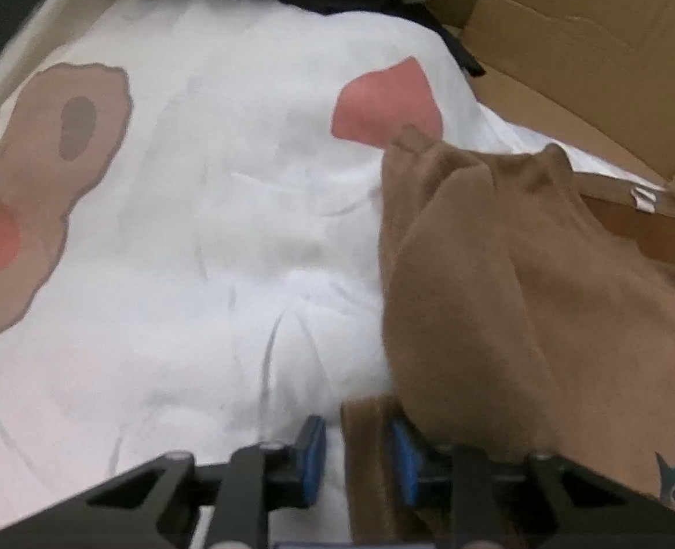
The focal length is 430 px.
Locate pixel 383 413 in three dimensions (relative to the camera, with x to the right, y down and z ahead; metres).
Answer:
(0.016, 0.048, 0.145)

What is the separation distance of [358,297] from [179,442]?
0.088 metres

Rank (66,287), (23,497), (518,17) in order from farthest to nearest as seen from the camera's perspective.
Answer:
(518,17) → (66,287) → (23,497)

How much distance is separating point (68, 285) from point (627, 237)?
0.323 meters

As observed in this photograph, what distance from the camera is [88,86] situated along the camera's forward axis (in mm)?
172

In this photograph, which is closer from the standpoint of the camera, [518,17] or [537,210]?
[537,210]

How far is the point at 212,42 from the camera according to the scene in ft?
0.630

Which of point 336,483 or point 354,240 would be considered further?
point 354,240

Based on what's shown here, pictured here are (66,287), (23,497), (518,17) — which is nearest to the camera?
(23,497)

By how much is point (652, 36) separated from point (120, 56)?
451 millimetres

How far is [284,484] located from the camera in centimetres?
8.7

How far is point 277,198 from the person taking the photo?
7.12 inches

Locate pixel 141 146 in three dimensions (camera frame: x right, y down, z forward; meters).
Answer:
(-0.085, -0.057, 0.169)

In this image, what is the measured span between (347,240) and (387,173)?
0.034 meters

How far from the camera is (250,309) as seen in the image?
165 millimetres

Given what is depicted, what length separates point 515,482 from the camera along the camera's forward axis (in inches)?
3.20

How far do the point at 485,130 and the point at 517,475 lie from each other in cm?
21.2

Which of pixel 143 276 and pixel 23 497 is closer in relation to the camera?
pixel 23 497

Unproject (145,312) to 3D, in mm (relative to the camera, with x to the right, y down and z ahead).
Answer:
(-77, 14, 163)

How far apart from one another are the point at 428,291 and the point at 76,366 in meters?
0.134

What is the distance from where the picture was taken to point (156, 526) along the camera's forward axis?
0.062 meters

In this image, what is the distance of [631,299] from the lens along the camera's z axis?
7.80 inches

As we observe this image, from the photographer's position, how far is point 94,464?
126mm
